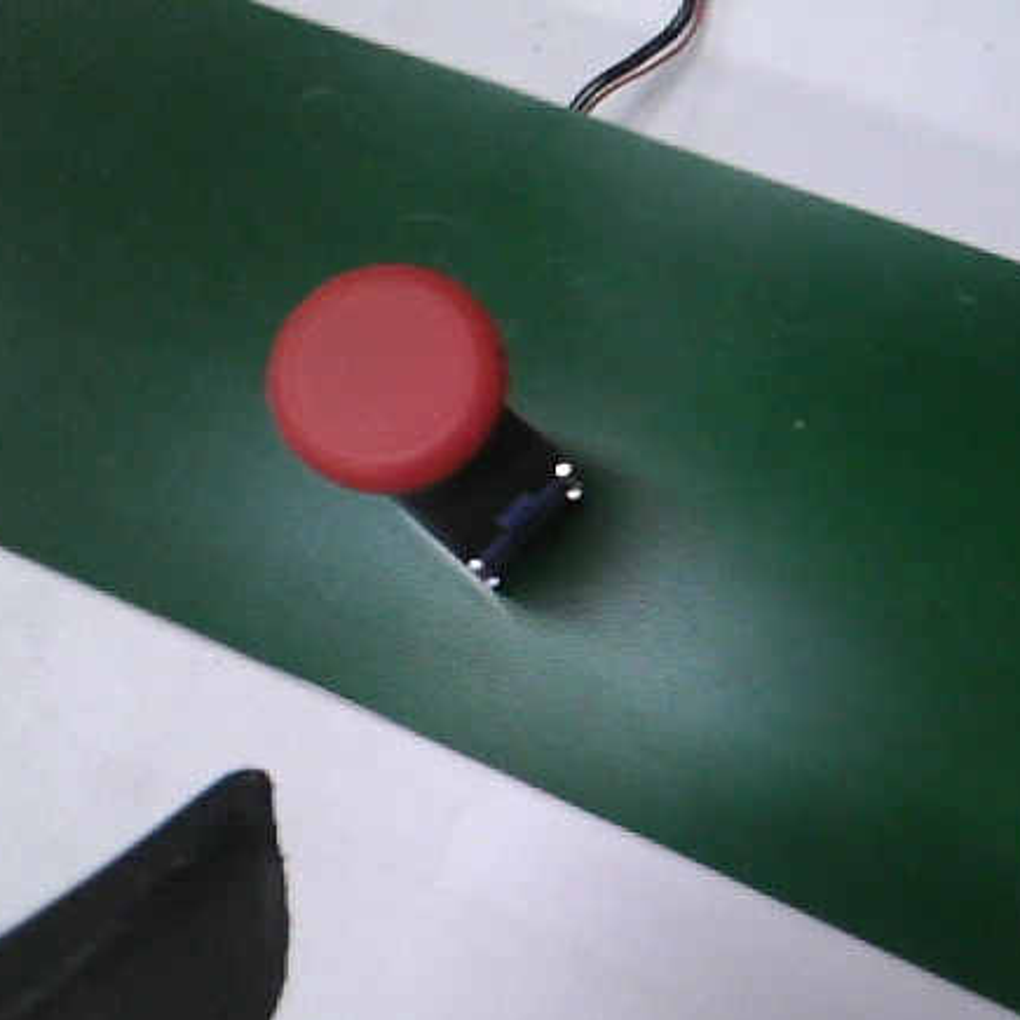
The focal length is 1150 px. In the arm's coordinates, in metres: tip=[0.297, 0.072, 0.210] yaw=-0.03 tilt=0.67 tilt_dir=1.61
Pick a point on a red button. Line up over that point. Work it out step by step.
Red button: pixel (385, 364)
Spot straight below the gripper: (711, 875)
Gap right in the image ≈ -0.043 m
Gap up in the image ≈ 0.071 m
Image right, in the arm's axes = (cos(yaw), sin(yaw)) = (cos(-0.03), sin(-0.03)) = (1.000, -0.030)
Image up, in the arm's axes = (-sin(yaw), cos(yaw)) = (0.030, 1.000)
Move = gap right × image right + gap up × image up = -0.043 × (1.000, -0.030) + 0.071 × (0.030, 1.000) = (-0.041, 0.072) m
New position = tip + move = (0.297, 0.072) + (-0.041, 0.072) = (0.256, 0.144) m
Distance to move = √((-0.041)² + 0.072²) = 0.083 m
Lined up already (within 0.02 m)? 0.083 ≥ 0.02, so no
